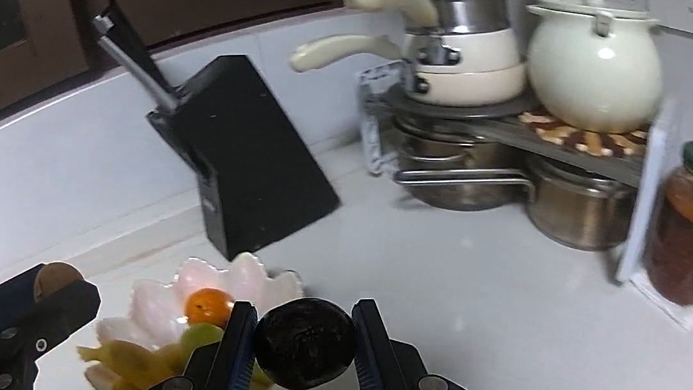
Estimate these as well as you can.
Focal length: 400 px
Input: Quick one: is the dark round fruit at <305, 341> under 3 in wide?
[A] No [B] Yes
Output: B
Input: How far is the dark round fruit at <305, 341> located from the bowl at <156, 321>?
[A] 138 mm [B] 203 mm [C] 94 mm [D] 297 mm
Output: D
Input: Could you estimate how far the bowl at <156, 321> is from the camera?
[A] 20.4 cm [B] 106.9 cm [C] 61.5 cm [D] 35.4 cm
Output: D
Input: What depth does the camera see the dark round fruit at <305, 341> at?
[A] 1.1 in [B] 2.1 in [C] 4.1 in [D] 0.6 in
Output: C
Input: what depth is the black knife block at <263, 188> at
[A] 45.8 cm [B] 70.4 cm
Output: A
